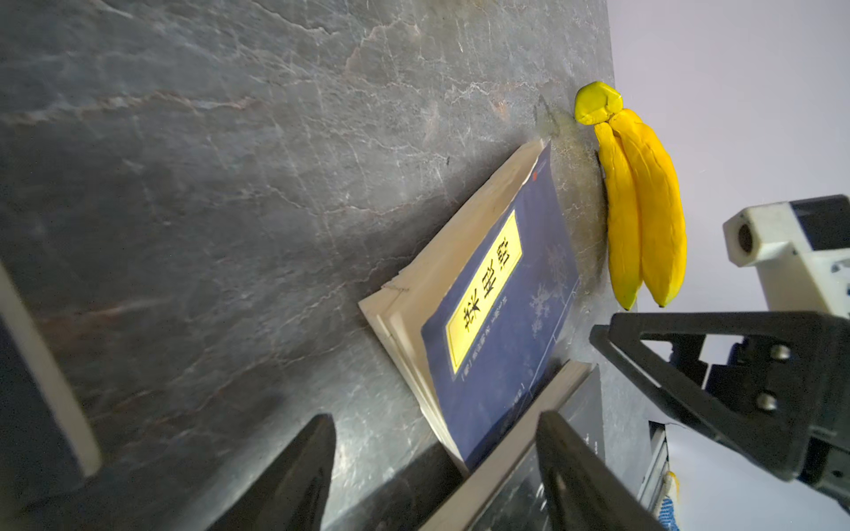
- fingertip aim correction toward the yellow title label seen at [500, 260]: Right: 4.1cm / up: 1.4cm
- the screw seen at [766, 401] forward offset from the jaw tips along the gripper's axis: 2.7cm
- L/R of the screw seen at [766, 401] w.r.t. gripper: Right
- fingertip approach distance the yellow title label seen at [500, 260]: 8.6cm
